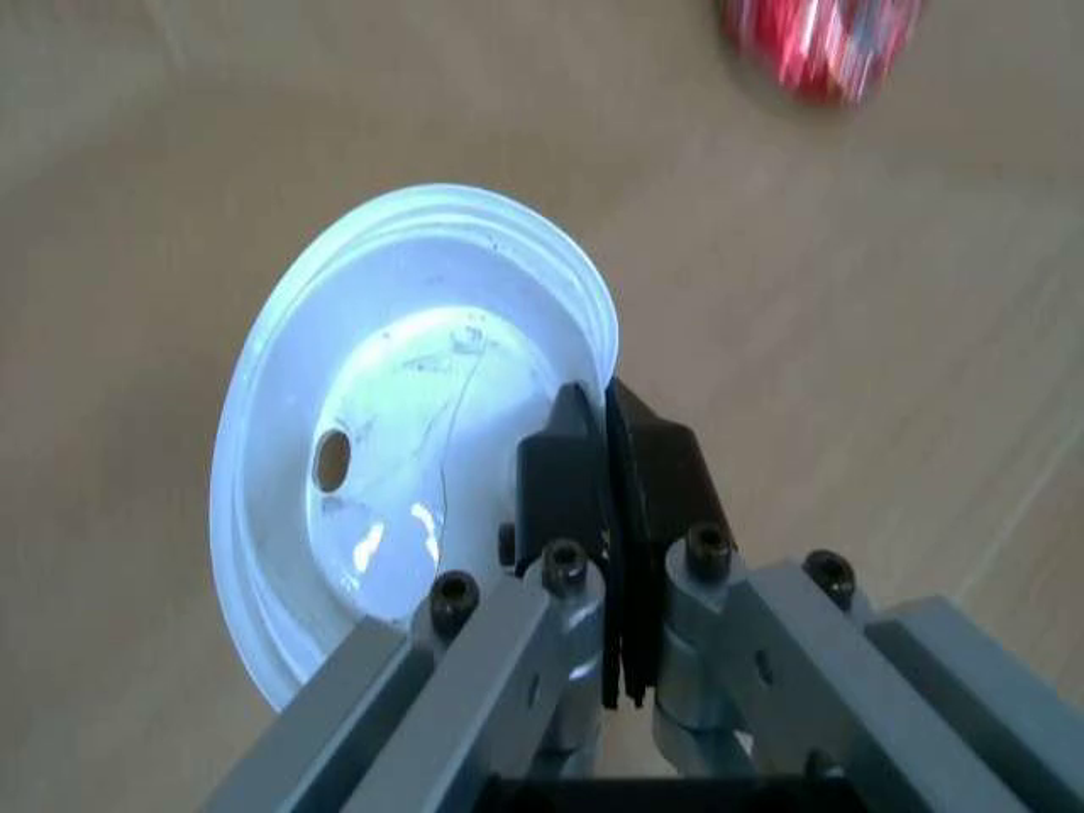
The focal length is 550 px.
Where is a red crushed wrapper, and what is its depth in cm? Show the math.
Location: (820, 34)
Opposite edges: (735, 52), (900, 52)
Apparent size = 900 - 735 = 165 px
Actual size ≈ 6.3 cm
Depth = focal length * actual size / apparent size = 550 * 6.3 / 165 = 21.0 cm
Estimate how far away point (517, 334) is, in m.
0.154
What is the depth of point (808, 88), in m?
0.216
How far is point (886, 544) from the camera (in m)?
0.185
